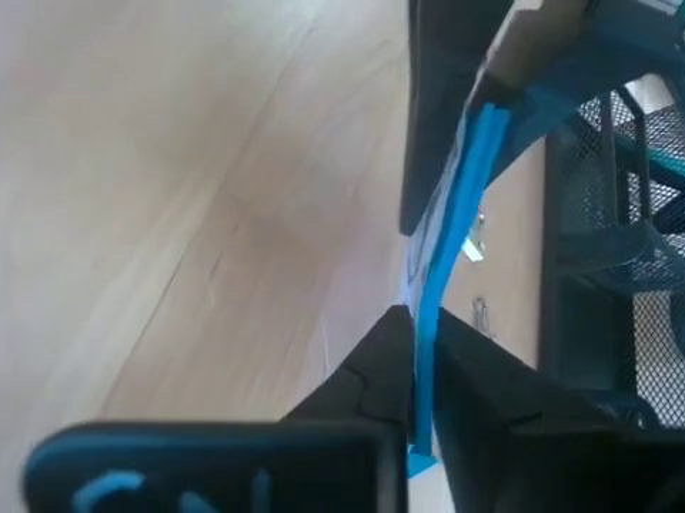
Tell me the distance between the camera and pixel x=127, y=86. Use centimeters. A rough figure will do. Answer in a sentence.
It's 13 centimetres away.
Give the 3D distance separating pixel x=127, y=86 and pixel x=421, y=118. Use centimeters. A rough figure will do. Tell me briefly.
Around 8 centimetres, point to point.
Report the depth value at pixel x=523, y=44. Use centimeters. A rough figure will do. Answer in a sentence.
It's 12 centimetres away.
